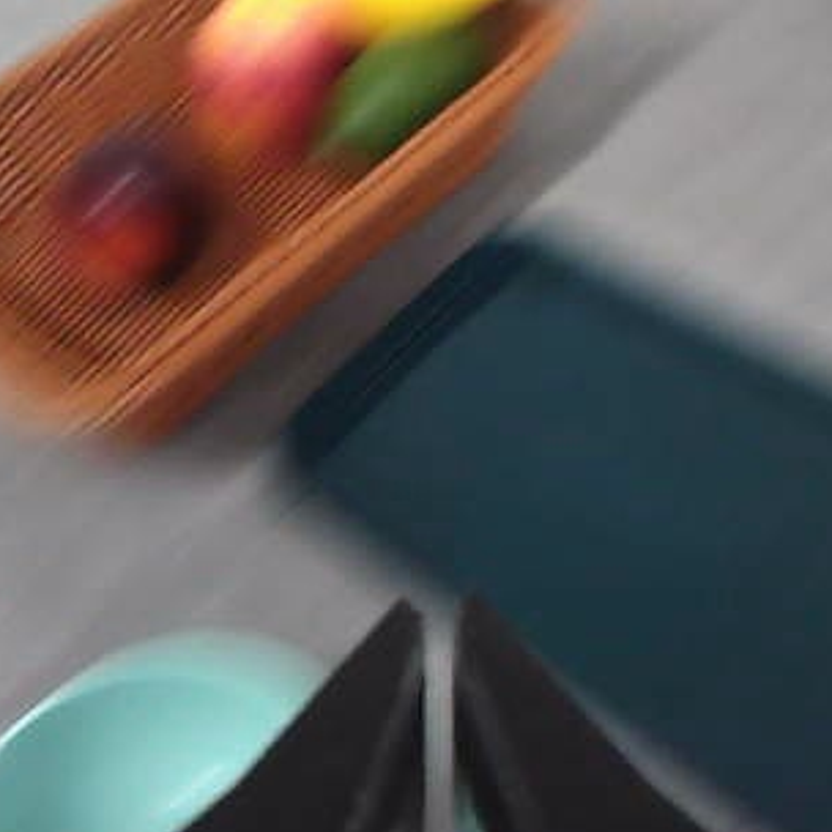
the dark red fruit width, estimated:
5.9 cm
farther target (the teal bowl, the dark red fruit):
the dark red fruit
